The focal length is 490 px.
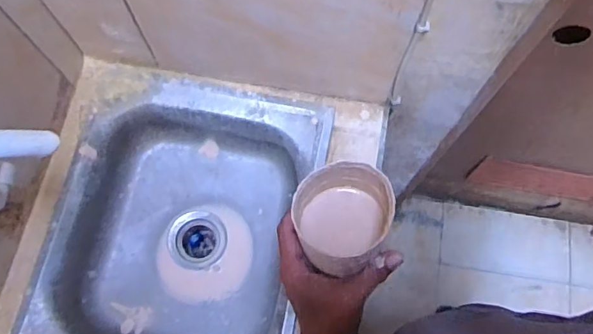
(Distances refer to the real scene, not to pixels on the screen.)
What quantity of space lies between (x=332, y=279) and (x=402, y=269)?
3.655ft

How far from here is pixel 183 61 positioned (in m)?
0.845

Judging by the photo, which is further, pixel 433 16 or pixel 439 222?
pixel 439 222

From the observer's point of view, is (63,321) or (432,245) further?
(432,245)

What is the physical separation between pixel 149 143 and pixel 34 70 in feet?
0.803

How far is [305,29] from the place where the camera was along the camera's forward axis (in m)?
0.709

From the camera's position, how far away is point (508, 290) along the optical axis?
1.517 meters

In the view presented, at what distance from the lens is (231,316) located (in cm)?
86.3

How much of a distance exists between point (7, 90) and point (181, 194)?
343 millimetres

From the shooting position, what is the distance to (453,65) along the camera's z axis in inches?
28.82

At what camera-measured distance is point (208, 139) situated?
3.068 feet

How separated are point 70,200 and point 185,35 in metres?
0.322

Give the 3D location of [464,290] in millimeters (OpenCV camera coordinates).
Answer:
(516, 378, 1518)

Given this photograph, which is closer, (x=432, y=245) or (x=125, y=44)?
(x=125, y=44)

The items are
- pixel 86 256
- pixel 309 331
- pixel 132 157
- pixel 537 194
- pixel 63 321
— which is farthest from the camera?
pixel 537 194

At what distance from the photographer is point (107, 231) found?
0.876 metres

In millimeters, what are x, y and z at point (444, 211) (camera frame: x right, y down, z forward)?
(482, 144, 1608)

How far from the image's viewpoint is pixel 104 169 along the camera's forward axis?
0.854m

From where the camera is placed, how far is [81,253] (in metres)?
0.806

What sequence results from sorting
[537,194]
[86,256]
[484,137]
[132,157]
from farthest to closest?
[537,194] > [484,137] > [132,157] > [86,256]

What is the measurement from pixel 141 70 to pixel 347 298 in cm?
57.0

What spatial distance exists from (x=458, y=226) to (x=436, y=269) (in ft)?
0.527

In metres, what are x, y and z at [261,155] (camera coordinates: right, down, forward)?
(-0.064, -0.021, 0.916)
